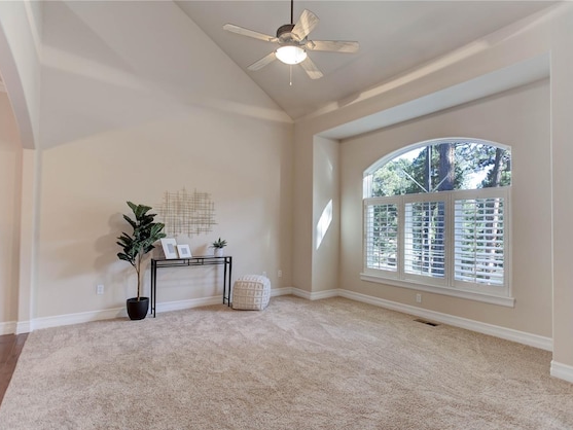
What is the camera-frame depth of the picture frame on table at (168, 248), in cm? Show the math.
Edge pixels: (168, 237), (168, 259)
Real span across the line of sight ≈ 32.0 cm
Apparent span = 259 - 237 = 22 px
Focal length ≈ 330 px
Distance = focal length * real span / apparent span = 330 * 32.0 / 22 = 480.0 cm
